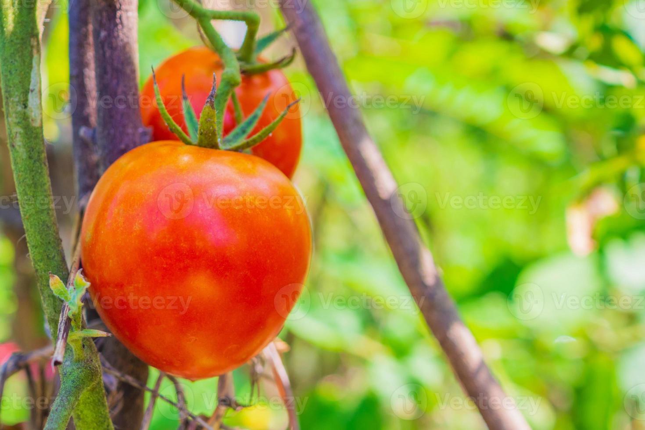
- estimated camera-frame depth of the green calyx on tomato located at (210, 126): 0.255 metres.
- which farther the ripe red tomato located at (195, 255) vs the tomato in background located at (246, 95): The tomato in background.
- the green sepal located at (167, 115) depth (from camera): 0.252 metres.
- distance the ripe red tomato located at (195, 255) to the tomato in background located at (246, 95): 0.084 metres.
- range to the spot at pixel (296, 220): 0.260 metres.
